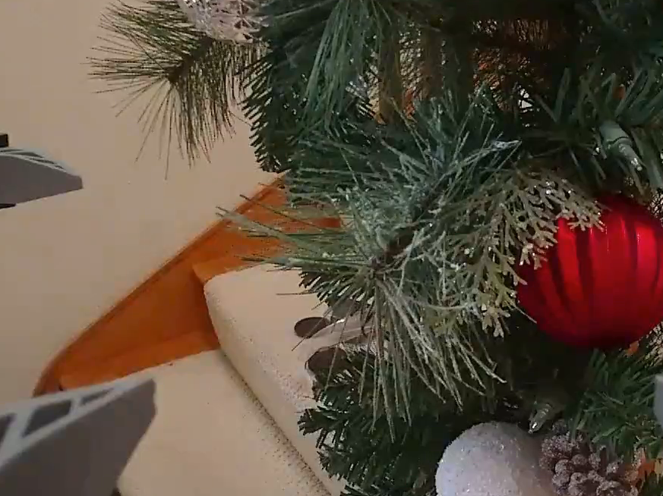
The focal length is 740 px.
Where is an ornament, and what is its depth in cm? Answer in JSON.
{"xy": [496, 491], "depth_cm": 37.7}
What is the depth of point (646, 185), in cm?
32.5
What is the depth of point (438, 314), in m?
0.288
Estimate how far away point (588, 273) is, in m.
0.317
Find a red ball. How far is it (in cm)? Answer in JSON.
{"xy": [604, 282], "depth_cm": 31.7}
